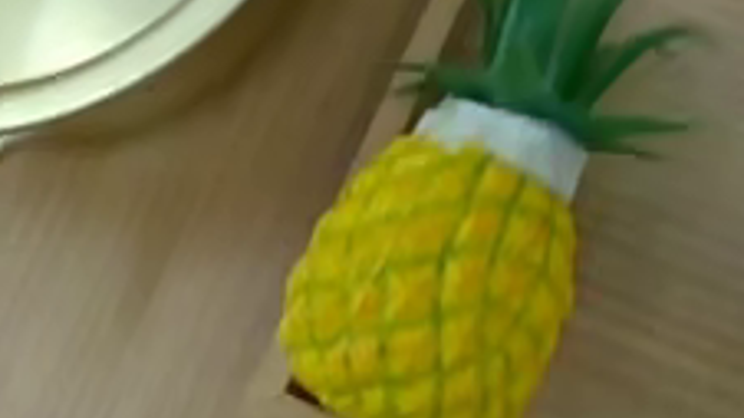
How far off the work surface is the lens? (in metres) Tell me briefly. The camera is at 0.312 m.
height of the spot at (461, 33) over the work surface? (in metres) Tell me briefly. Its height is 0.016 m.
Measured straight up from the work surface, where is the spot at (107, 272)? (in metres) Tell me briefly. Its height is 0.000 m.
